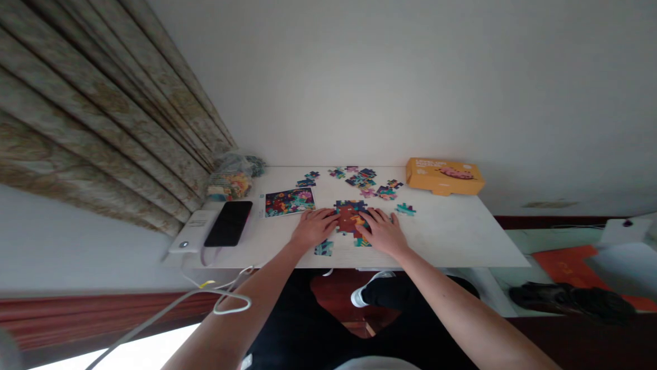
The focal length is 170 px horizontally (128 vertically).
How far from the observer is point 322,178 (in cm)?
64.6

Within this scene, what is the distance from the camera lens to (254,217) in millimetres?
540

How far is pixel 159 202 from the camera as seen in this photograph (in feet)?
1.355

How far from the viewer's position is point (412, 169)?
584mm

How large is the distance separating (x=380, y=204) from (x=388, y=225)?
107 millimetres

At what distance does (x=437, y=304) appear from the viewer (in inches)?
11.90

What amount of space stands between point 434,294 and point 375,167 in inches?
20.12

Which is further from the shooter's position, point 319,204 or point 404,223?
point 319,204

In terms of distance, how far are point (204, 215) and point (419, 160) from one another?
2.406 feet

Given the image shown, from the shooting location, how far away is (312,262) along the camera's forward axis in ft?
1.409

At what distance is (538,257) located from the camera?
2.168ft

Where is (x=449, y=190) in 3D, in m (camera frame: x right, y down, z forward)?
(0.406, 0.027, 0.563)

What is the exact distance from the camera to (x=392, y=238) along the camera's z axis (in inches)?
16.37

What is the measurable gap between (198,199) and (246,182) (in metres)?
0.151

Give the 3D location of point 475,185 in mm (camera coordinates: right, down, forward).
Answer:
(485, 2, 551)

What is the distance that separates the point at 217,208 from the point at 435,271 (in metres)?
0.597

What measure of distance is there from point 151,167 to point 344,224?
0.473 meters

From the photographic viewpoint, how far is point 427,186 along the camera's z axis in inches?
22.65

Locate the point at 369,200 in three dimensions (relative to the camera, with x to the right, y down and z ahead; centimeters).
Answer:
(13.4, 6.9, 56.3)

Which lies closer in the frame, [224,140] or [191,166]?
[191,166]

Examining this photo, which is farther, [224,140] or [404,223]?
[224,140]
